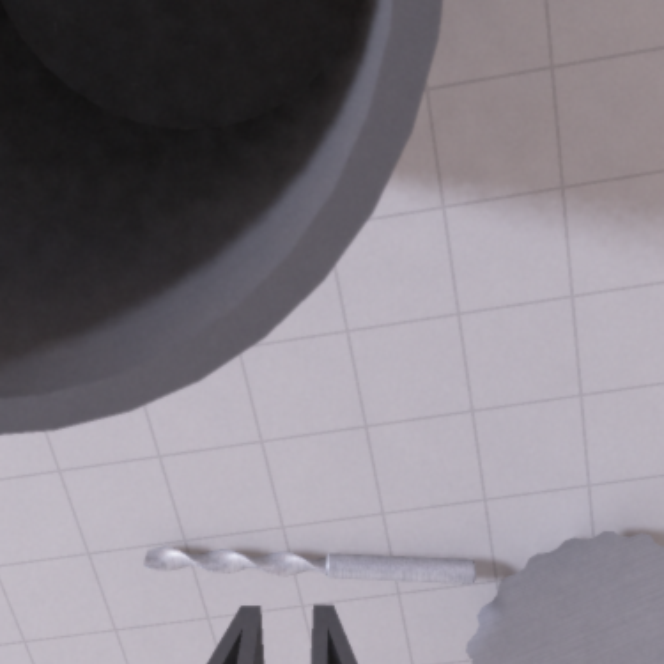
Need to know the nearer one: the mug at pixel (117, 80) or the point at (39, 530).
The mug at pixel (117, 80).

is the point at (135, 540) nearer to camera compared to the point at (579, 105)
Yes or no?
No.

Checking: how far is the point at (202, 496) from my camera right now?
7.2 in.

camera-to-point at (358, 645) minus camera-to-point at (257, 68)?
2.2 in.

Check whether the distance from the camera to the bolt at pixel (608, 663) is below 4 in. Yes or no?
No.

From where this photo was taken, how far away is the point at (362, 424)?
6.8 in.

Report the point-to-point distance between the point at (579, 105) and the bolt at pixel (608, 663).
3.8 in.

